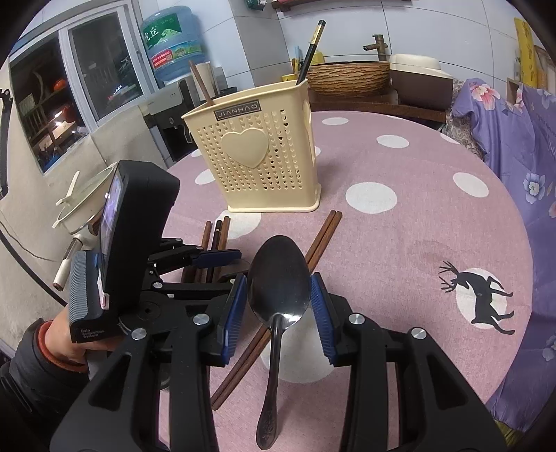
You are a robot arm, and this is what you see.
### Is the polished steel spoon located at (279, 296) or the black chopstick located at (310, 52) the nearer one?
The polished steel spoon.

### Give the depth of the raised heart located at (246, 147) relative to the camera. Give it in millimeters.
223 millimeters.

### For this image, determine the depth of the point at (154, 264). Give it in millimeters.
161 millimeters.

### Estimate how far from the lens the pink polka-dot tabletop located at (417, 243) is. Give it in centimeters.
19.6 centimeters.

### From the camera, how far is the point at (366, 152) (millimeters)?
354 millimeters.

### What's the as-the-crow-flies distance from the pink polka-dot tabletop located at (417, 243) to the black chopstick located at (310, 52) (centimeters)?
24.8 centimeters.

